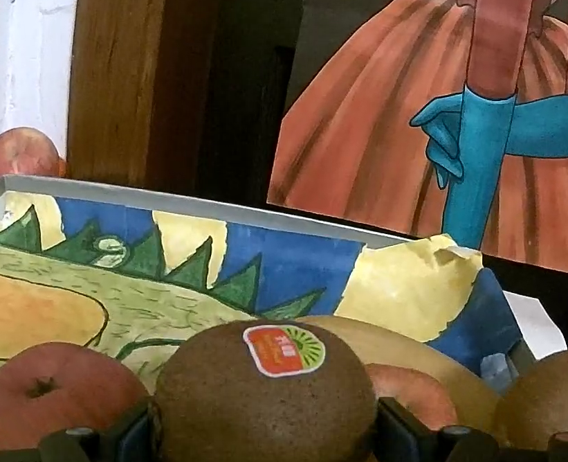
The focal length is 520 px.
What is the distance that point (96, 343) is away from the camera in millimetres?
254

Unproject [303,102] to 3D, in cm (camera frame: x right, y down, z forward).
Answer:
(2.5, -16.2, 63.3)

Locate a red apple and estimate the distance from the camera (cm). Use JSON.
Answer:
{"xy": [54, 391], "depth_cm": 14.8}

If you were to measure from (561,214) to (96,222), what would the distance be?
0.625 meters

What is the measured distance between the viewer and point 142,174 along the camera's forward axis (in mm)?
450

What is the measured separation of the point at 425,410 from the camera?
174mm

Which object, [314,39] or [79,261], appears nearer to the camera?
[79,261]

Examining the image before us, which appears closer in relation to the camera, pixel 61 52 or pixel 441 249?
pixel 441 249

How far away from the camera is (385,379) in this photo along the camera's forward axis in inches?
7.26

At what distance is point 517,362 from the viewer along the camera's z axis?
0.261 metres

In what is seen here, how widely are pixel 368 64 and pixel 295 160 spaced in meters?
0.158

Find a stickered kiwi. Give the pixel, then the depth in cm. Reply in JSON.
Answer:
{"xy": [263, 418], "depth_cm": 11.5}

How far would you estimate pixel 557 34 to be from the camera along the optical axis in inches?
22.24

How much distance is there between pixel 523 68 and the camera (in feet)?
1.932

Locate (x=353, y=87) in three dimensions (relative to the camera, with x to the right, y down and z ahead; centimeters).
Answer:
(8.7, -18.0, 62.0)

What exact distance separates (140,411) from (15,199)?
29.3 cm

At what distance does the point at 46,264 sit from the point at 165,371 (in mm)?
221

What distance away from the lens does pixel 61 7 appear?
38.8cm

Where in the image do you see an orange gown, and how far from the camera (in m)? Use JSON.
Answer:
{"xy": [505, 77], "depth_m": 0.597}
